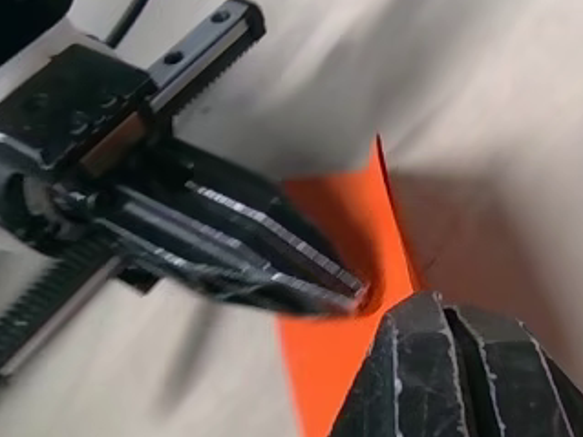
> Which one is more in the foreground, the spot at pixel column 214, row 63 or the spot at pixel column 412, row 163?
The spot at pixel column 412, row 163 is closest.
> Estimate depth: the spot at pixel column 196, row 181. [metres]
That's 0.173 m.
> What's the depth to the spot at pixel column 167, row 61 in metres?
Somewhere near 0.191 m.
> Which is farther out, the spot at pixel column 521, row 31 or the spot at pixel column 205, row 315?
The spot at pixel column 205, row 315 is farther.
